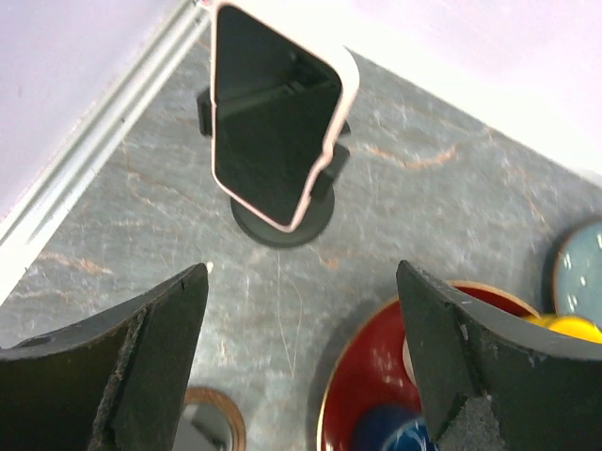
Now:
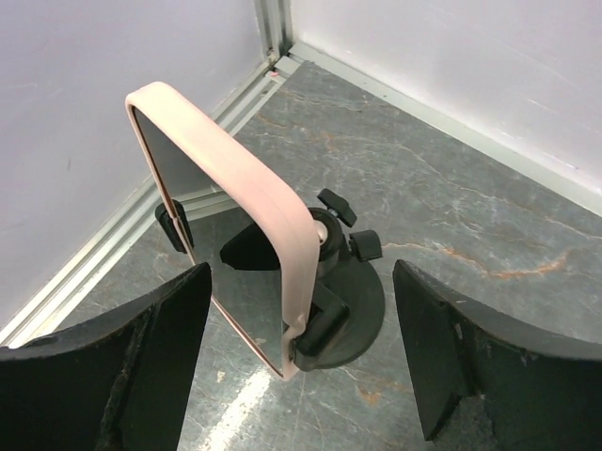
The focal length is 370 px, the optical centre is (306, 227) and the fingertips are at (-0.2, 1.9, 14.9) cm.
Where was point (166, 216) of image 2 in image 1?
[208, 101]
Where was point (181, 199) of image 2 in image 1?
[222, 94]
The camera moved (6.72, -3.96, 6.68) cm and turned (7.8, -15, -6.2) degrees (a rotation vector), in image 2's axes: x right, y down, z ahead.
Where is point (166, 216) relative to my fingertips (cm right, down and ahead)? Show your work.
Match in image 1: (208, 101)
Lens distortion: small
Corrected for the turn = (208, 101) rotated by (-7.8, 15, 6.2) degrees = (319, 154)
Parallax in x = 319 − 166 = 153 px
Pixels from centre = 319 − 306 = 13 px
Depth = (focal length × move right − pixels from centre × move ahead) / parallax = (370 × 6.72 − 13 × 6.68) / 153 = (2486.4 − 86.84) / 153 = 2399.56 / 153 = 15.7 cm
Right of the camera = (x − centre x) × depth / focal length = (166 − 306) × 15.7 / 370 = -5.9 cm
Down from the camera = (y − centre y) × depth / focal length = (216 − 227) × 15.7 / 370 = -0.5 cm
From the fingertips = (right, down, depth) − fingertips = (-5.9, -0.5, 15.7) − (-0.2, 1.9, 14.9) = (-5.7, -2.4, 0.8) cm
Would the fingertips close on that exact spot? no
